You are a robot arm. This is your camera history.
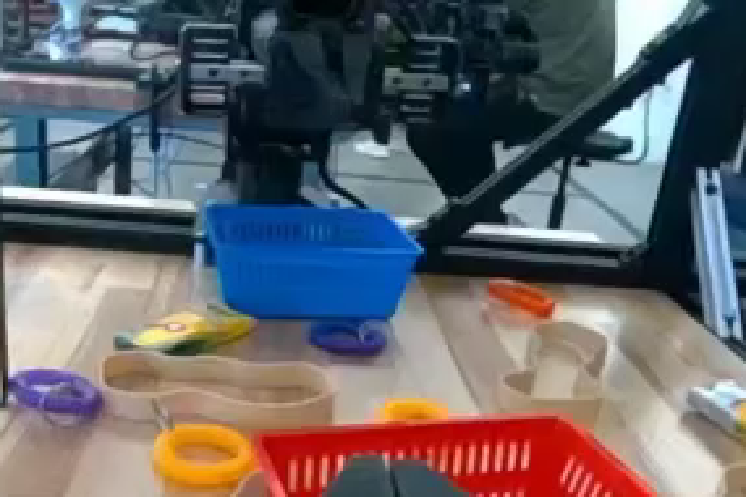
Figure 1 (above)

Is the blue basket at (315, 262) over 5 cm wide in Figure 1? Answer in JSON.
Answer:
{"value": true}
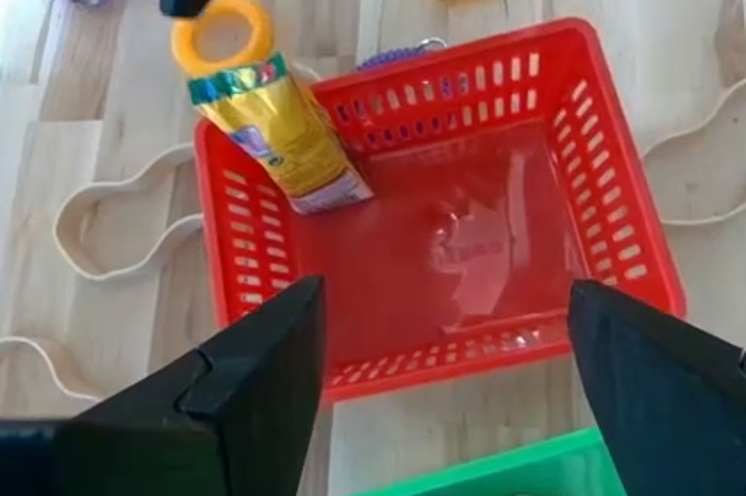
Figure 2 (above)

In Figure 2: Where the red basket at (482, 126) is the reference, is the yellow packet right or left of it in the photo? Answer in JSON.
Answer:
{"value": "left"}
